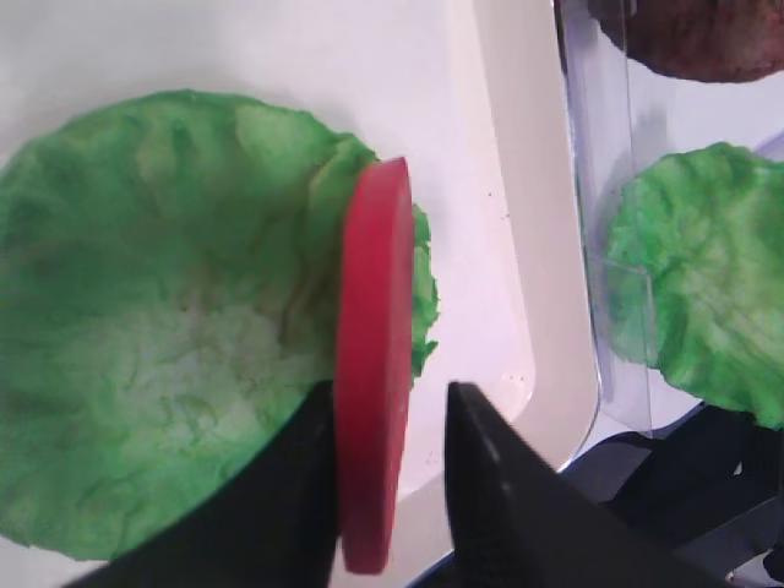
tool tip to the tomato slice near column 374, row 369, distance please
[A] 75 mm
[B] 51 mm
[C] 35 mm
C
